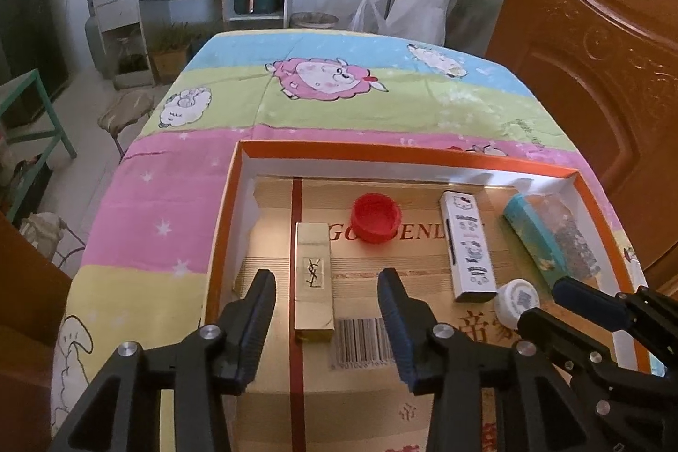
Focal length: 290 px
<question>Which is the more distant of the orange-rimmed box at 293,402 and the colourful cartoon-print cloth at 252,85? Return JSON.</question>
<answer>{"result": "colourful cartoon-print cloth"}</answer>
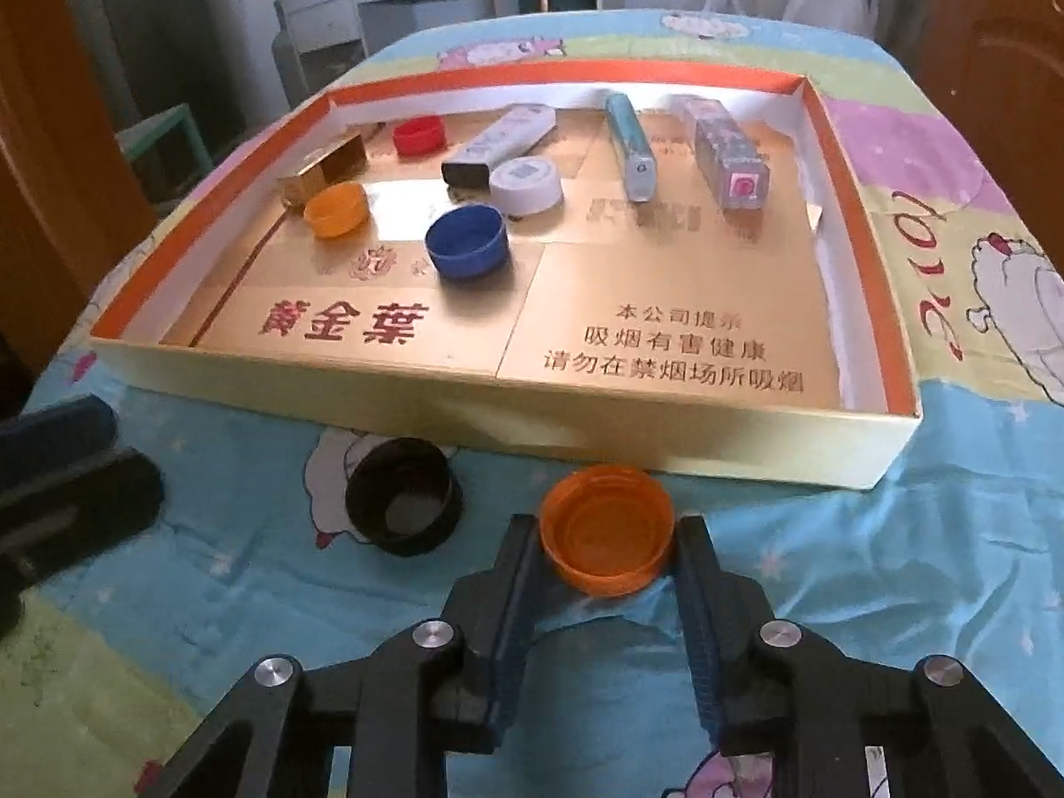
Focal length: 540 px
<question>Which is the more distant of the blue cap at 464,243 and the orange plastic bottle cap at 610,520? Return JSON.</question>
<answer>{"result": "blue cap"}</answer>
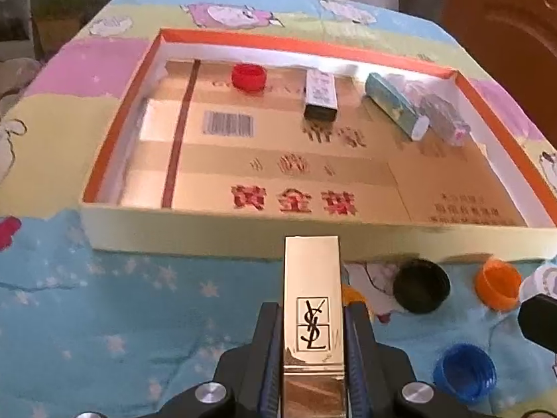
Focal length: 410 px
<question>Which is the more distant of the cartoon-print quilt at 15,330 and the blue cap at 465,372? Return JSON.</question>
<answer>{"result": "blue cap"}</answer>
